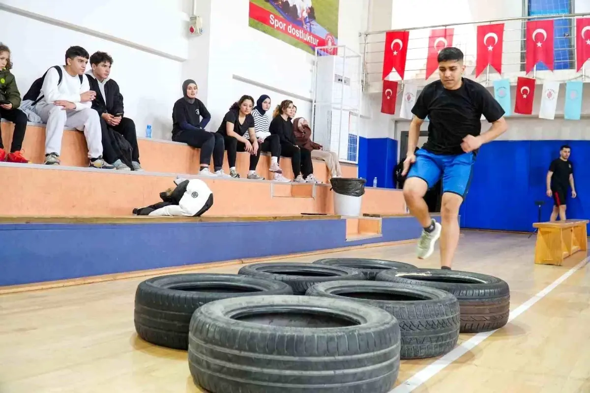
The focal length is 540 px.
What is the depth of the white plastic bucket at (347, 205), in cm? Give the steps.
Endpoints: (334, 203), (361, 203)
Actual span ~ 32.9 cm
Apparent span = 361 - 334 = 27 px
Depth = focal length * actual span / apparent span = 540 * 32.9 / 27 = 658.0 cm
